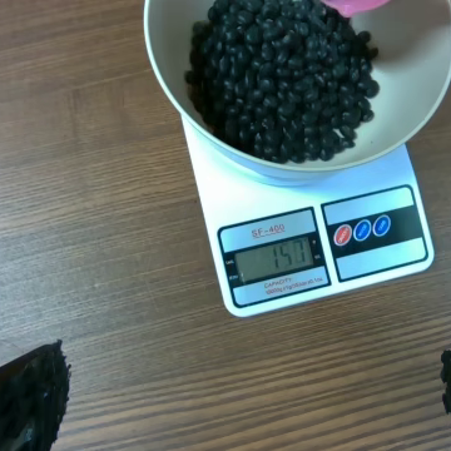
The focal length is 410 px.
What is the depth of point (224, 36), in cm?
25.2
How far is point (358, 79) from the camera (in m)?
0.271
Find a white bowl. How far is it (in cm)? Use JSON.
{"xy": [410, 25], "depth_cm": 25.2}
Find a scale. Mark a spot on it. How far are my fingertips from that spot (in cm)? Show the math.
Where the fingertips would meet: at (262, 370), depth ≈ 9.5 cm
Scale: at (321, 238), depth ≈ 28.0 cm
Ahead = object depth - fingertip depth = 28.0 - 9.5 = 18.5 cm
Right of the fingertips ≈ 3.9 cm
Down from the fingertips ≈ -2.5 cm
Straight-line distance = √(ahead² + right² + down²) = √(18.5² + 3.9² + (-2.5)²) = 19.1 cm
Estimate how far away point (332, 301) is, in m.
0.293
